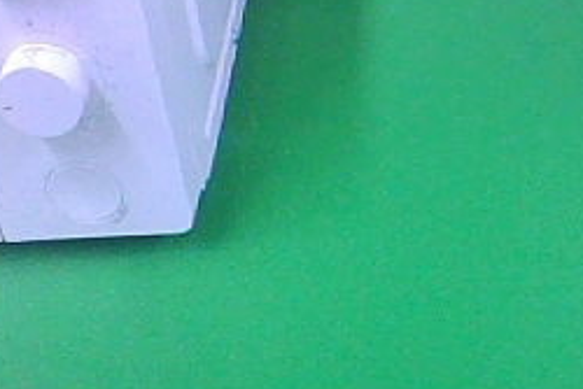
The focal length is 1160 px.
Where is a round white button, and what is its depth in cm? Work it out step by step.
Position in the image: (40, 92)
Edges: (3, 70), (85, 111)
Apparent size = sqrt((85 - 3)^2 + (111 - 70)^2) = 92 px
True size ≈ 3.5 cm
Distance from the camera = focal length * true size / apparent size = 1160 * 3.5 / 92 = 44.1 cm
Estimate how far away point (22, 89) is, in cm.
46.9
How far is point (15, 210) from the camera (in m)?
0.535
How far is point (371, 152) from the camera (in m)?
0.593
